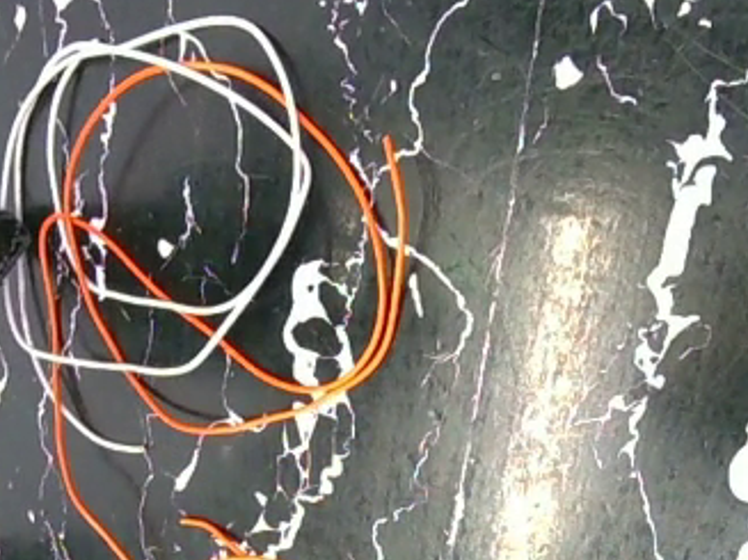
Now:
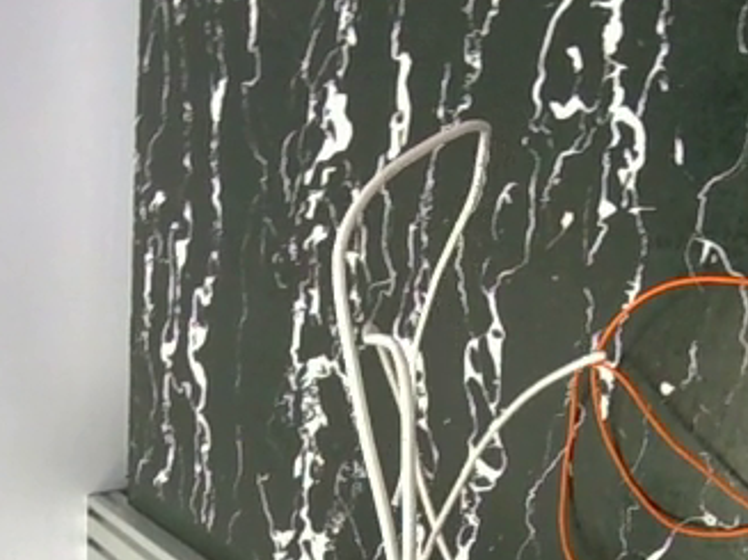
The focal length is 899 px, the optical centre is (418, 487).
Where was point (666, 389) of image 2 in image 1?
[165, 250]
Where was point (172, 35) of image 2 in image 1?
out of view
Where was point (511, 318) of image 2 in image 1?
out of view
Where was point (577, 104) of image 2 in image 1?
out of view
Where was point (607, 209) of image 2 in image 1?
out of view
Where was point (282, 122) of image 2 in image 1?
out of view
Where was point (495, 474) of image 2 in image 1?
out of view
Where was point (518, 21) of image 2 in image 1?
out of view
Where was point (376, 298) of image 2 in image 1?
out of view
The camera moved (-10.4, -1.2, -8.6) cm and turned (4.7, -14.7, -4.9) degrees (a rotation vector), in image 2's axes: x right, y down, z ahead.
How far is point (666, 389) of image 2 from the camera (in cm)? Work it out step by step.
In image 1: (165, 250)
Lens distortion: small
Without the rotation = (165, 250) rotated by (-4.7, 14.7, 4.9) degrees = (421, 324)
Disparity in x = 421 - 666 = -245 px
Pixels from centre = 421 - 418 = 3 px
Depth = (focal length * move right - pixels from centre * move ahead) / disparity = (899 * (-10.4) - 3 * (-8.6)) / (-245) = (-9349.6 - (-25.8)) / (-245) = -9323.8 / (-245) = 38.1 cm
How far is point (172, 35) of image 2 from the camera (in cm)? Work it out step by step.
In image 1: out of view, so can't triangulate
Depth ≈ 60.9 cm
